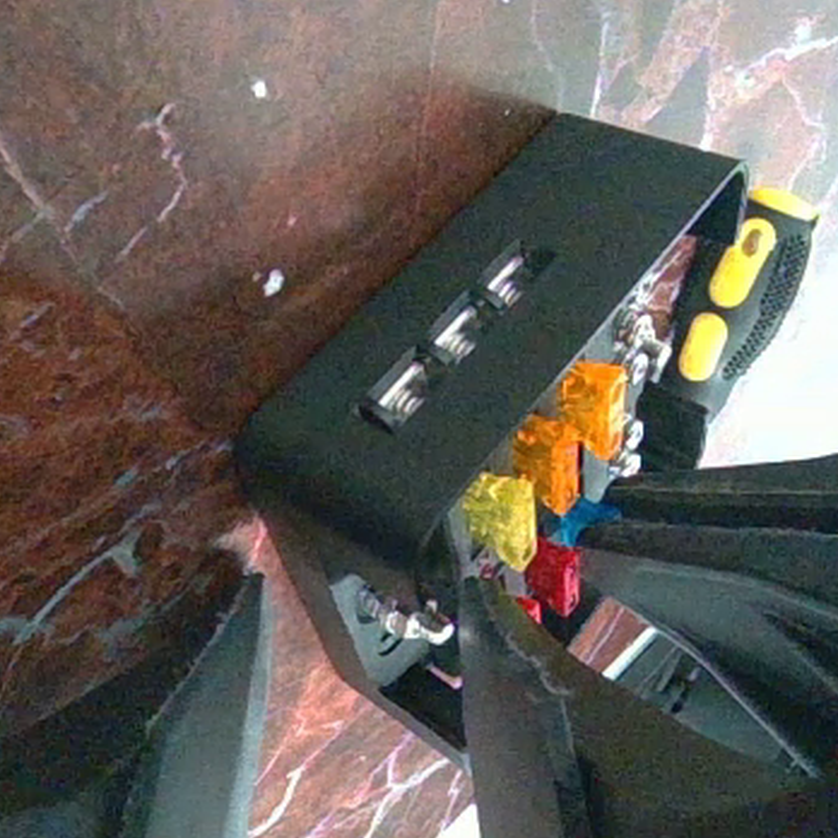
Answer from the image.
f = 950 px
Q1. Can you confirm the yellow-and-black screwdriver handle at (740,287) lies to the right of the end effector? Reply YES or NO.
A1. YES

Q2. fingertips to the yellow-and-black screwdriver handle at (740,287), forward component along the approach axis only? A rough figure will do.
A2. roughly 4 inches

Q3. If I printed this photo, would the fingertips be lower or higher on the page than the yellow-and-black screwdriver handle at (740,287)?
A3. lower

